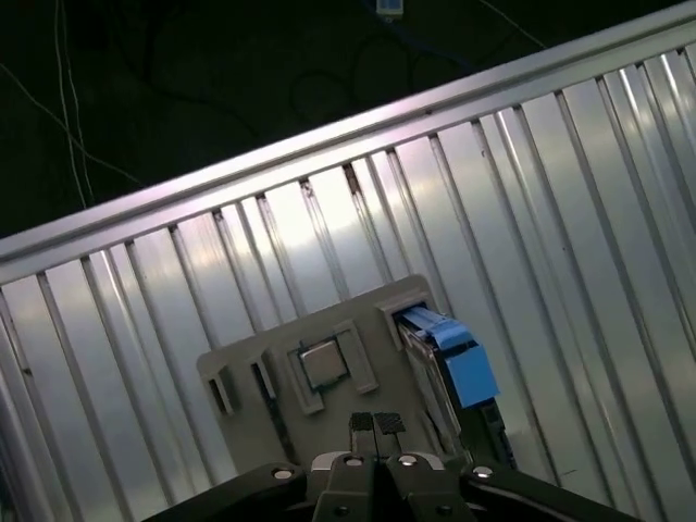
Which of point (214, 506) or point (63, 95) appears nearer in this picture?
point (214, 506)

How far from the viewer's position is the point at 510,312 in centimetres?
37.8

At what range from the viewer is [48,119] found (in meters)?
1.208

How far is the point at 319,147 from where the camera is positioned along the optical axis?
0.380 m

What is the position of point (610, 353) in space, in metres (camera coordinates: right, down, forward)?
(0.236, 0.079, 0.381)

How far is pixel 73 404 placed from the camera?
0.367 m

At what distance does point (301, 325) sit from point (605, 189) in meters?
0.295

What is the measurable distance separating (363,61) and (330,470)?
4.251 ft

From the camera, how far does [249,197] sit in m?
0.376

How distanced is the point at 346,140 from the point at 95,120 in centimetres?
113.2

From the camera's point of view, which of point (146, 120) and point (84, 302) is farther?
point (146, 120)

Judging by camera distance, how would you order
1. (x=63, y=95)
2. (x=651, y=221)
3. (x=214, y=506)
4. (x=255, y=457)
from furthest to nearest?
1. (x=63, y=95)
2. (x=651, y=221)
3. (x=255, y=457)
4. (x=214, y=506)

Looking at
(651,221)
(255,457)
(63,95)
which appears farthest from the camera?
(63,95)

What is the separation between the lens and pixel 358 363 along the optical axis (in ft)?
1.174

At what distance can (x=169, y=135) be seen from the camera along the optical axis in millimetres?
1216

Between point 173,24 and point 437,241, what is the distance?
1.212 meters

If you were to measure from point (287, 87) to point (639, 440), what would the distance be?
1158mm

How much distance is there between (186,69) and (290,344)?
3.735 ft

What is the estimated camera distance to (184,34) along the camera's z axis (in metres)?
1.217

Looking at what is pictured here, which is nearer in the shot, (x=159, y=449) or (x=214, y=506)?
(x=214, y=506)

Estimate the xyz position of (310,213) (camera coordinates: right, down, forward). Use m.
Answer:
(-0.031, -0.046, 0.379)

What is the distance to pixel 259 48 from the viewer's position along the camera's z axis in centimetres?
122.4

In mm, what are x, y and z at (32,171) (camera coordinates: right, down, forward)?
(-887, -268, 1208)
